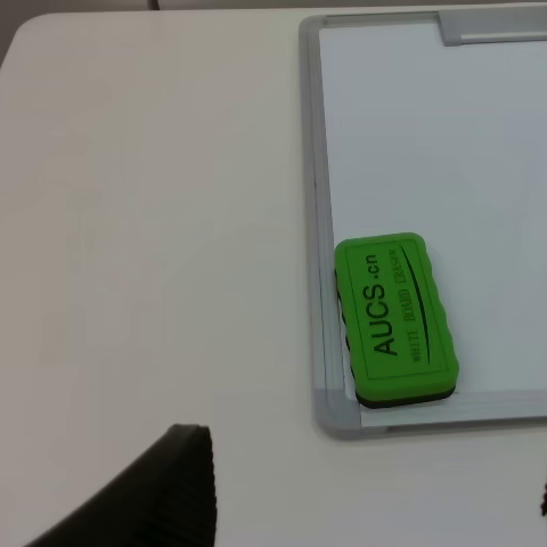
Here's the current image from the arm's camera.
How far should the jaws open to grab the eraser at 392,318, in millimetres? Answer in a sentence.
Side to side, the width of the eraser at 392,318 is about 58 millimetres.
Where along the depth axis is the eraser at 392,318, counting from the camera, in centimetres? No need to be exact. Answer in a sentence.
The depth of the eraser at 392,318 is 40 centimetres.
